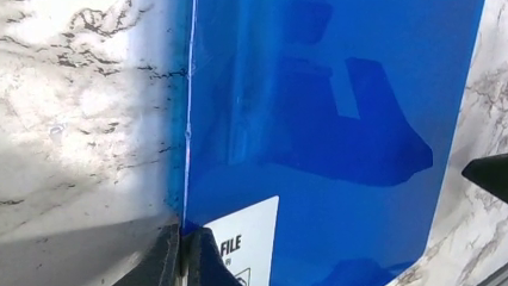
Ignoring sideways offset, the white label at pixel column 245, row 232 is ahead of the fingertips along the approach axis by 20 mm.
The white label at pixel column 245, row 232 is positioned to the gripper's right.
